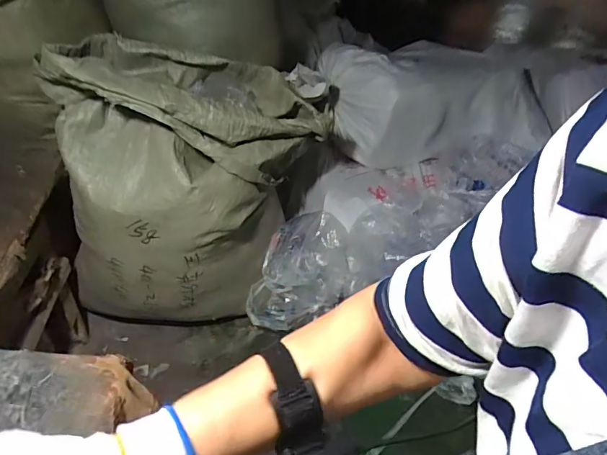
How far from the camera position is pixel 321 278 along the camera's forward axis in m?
1.170

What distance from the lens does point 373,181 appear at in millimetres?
1321

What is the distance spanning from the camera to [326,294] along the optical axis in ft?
3.795

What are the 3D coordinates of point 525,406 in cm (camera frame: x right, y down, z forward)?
(14.5, 11.7, 27.9)

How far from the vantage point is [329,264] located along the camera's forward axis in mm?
1192

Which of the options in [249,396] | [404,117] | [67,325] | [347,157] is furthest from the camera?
[347,157]

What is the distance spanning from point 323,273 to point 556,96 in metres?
0.990

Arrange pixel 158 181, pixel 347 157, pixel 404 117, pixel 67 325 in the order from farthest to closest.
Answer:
pixel 347 157 → pixel 404 117 → pixel 67 325 → pixel 158 181

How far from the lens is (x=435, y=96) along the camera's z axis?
1342 mm

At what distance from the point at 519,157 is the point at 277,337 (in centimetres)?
91.9

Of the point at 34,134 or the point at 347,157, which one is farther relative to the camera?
the point at 347,157

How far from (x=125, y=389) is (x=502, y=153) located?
126.1 centimetres

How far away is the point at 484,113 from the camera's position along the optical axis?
1.364 metres

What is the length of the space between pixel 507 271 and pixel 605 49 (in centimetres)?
154.6

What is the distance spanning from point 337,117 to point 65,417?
1179 mm

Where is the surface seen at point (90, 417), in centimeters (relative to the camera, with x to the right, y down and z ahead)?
(-21.0, 18.7, 42.0)

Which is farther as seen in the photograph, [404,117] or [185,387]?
[404,117]

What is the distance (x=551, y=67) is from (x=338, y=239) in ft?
3.375

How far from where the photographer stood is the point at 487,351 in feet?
0.957

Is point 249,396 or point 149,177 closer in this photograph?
point 249,396

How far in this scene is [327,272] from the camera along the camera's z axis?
1.189m

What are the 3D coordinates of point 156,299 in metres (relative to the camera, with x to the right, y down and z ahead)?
(-0.351, 0.172, 1.020)

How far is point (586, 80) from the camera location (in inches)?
54.35
